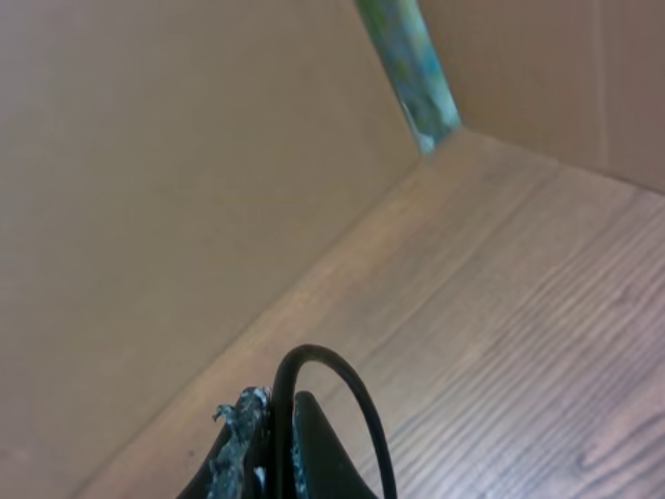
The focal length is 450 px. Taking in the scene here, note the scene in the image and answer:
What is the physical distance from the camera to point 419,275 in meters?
0.55

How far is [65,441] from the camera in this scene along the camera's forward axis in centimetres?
55.8

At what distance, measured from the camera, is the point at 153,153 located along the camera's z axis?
0.46m

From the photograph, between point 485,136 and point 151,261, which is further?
point 485,136

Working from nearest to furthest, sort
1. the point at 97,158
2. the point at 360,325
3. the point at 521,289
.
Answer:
the point at 97,158 → the point at 521,289 → the point at 360,325

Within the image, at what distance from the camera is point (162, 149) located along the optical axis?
0.46 m

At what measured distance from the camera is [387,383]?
49.2cm

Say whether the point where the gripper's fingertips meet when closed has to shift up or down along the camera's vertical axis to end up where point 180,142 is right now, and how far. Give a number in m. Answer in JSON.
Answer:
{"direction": "up", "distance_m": 0.149}

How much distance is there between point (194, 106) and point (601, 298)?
43.9 cm

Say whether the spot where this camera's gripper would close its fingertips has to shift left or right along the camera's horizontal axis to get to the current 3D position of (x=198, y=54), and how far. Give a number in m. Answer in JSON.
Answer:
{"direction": "left", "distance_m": 0.124}

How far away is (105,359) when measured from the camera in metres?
0.54

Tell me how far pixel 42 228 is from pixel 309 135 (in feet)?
1.03

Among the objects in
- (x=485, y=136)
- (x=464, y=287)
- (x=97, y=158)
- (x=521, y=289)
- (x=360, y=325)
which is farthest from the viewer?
(x=485, y=136)

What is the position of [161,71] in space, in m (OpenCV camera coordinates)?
(-0.167, -0.174, 0.424)

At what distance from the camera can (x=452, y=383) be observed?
18.17 inches

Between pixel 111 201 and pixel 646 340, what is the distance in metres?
0.52

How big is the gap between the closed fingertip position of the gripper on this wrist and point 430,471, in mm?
384

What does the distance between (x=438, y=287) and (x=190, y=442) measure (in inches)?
14.57

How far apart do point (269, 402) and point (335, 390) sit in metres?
0.45

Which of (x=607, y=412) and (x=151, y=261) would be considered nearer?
(x=607, y=412)

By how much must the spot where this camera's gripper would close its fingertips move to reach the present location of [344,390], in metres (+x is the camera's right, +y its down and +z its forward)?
(0.022, 0.124, 0.417)

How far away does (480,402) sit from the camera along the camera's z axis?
43.8 cm

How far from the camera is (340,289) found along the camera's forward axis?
1.958 feet

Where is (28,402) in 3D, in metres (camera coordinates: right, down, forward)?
(-0.366, 0.185, 0.507)

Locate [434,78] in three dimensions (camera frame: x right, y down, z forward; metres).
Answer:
(0.135, -0.230, 0.619)

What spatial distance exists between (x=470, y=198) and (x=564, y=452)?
30.0 centimetres

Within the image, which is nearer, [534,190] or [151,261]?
[151,261]
